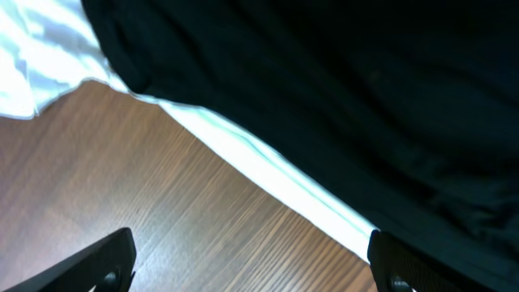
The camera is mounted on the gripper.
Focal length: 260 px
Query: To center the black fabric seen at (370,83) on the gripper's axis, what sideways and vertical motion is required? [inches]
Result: right 4.0 in / up 0.9 in
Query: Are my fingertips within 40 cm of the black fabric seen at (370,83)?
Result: yes
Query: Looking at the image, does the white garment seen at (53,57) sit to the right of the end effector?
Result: no
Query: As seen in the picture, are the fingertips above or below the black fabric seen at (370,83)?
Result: below
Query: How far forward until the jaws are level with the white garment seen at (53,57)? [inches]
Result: 8.0 in
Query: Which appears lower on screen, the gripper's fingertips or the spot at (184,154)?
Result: the gripper's fingertips
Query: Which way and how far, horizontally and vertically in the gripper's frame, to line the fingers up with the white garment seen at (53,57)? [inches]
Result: left 8.2 in / up 1.7 in
